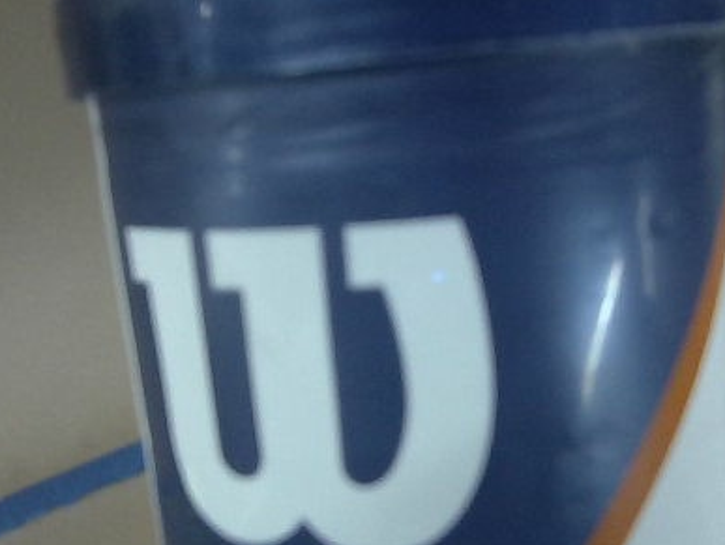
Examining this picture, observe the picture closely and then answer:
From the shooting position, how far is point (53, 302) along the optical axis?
25.5 cm

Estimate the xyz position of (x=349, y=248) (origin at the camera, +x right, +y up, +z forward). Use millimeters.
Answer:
(-1, 2, 79)

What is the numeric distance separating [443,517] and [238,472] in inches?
0.83

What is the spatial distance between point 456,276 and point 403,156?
0.039 ft

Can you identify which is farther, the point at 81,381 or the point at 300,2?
the point at 81,381

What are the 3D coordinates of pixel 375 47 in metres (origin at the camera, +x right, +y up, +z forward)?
(0.001, 0.019, 0.076)

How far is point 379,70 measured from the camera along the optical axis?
0.252ft

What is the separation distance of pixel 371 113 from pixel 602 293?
1.09 inches

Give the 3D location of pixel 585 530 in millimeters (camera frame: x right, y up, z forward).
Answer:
(22, -25, 84)

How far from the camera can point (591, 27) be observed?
0.078 metres

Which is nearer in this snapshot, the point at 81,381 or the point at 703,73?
the point at 703,73

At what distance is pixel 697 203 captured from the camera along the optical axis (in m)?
0.089

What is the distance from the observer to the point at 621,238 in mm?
83

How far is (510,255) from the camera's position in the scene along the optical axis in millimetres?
80

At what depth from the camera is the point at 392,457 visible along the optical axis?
0.082 m

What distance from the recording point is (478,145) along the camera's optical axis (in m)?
0.078

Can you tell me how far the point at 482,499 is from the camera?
8.2 centimetres

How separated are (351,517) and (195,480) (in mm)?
18

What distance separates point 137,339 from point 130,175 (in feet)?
0.060

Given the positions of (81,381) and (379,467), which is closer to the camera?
(379,467)
